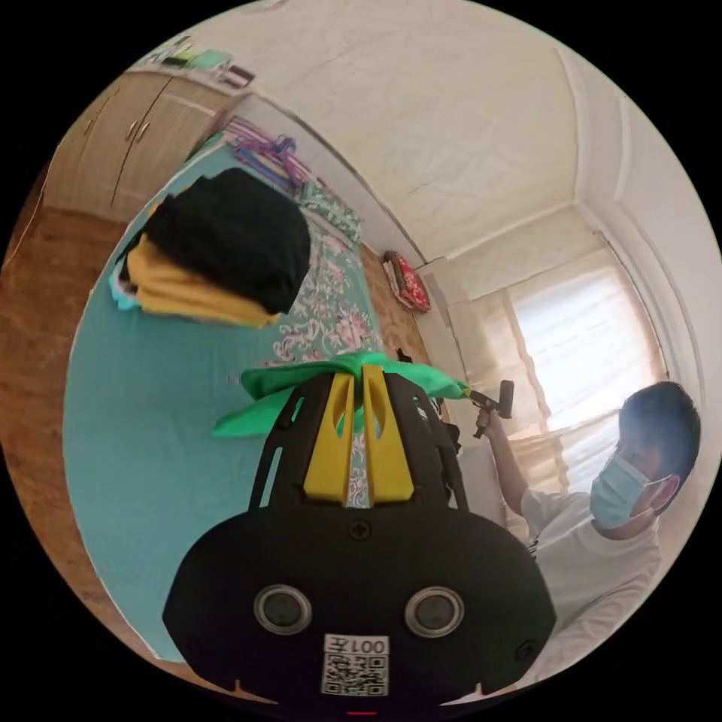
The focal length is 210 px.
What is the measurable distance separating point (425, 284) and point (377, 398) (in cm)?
224.4

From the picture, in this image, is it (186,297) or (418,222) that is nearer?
(186,297)

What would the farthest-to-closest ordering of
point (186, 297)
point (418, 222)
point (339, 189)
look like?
point (418, 222) → point (339, 189) → point (186, 297)

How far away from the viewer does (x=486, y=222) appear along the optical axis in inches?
62.45

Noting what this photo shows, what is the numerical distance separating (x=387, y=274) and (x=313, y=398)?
1.869 m

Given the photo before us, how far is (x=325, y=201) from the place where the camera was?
3.237ft

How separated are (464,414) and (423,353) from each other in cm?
64.2

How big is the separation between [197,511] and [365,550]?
0.427 meters

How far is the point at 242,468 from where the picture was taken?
370 millimetres

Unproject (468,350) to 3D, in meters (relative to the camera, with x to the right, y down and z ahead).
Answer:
(0.960, -0.155, 1.813)

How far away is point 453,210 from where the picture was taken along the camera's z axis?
1.439 m

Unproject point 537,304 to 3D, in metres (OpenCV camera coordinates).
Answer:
(1.629, -0.589, 1.545)

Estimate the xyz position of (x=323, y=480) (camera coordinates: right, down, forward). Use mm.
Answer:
(-13, 38, 65)

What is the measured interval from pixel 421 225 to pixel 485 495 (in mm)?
2579

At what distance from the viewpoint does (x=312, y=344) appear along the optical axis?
0.697m

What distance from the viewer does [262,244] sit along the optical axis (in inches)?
9.71

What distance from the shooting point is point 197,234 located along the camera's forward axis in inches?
7.26

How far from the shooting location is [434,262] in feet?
6.770

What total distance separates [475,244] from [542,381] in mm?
1543

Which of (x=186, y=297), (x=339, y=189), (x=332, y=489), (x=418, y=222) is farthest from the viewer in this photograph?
(x=418, y=222)

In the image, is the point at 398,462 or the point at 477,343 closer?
the point at 398,462

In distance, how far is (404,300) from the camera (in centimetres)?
179.3
